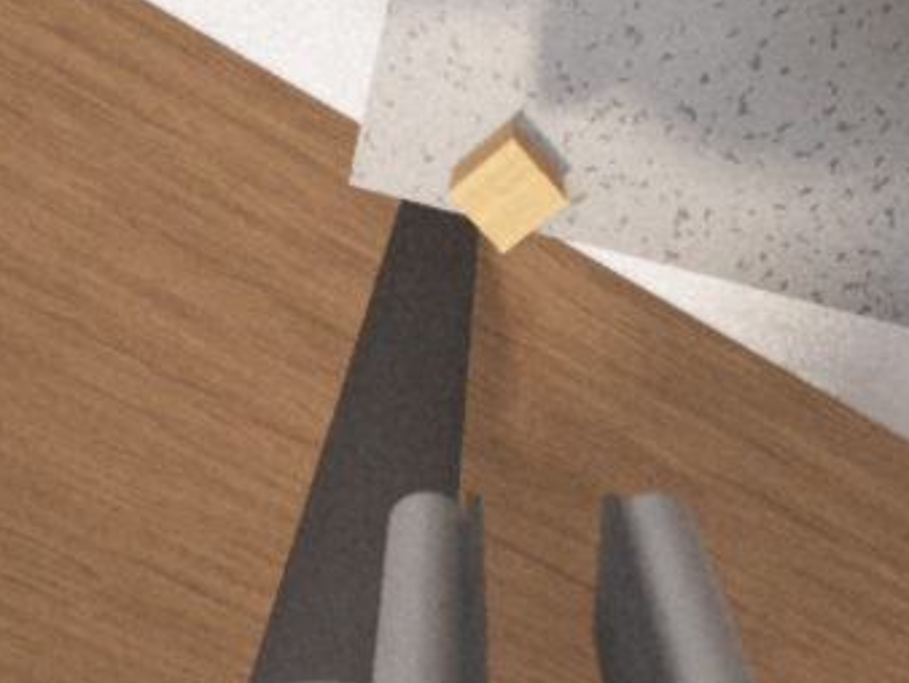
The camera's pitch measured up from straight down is 29 degrees.
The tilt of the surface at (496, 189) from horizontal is 0 degrees.
